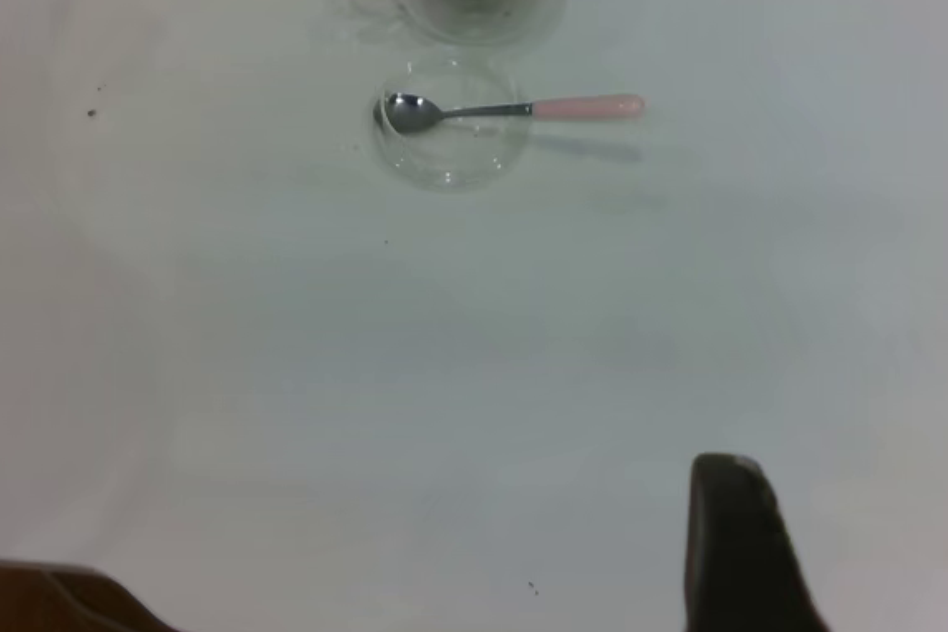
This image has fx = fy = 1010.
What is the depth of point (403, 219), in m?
0.532
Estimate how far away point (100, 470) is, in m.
0.468
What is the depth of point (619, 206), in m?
0.537
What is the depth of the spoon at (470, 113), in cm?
56.4
